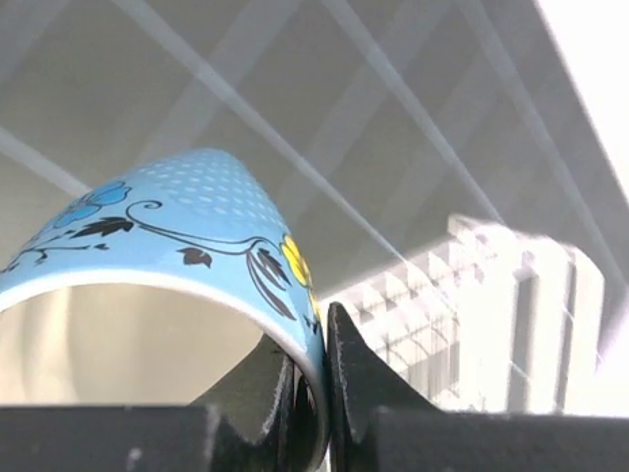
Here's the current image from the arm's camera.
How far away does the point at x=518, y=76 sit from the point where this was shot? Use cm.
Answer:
The depth is 55.6 centimetres.
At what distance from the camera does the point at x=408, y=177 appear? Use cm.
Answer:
Somewhere near 49.2 centimetres.
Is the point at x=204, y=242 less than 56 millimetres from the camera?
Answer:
No.
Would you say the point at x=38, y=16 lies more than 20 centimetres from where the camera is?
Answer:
Yes.
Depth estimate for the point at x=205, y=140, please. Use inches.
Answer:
About 14.5 inches from the camera.
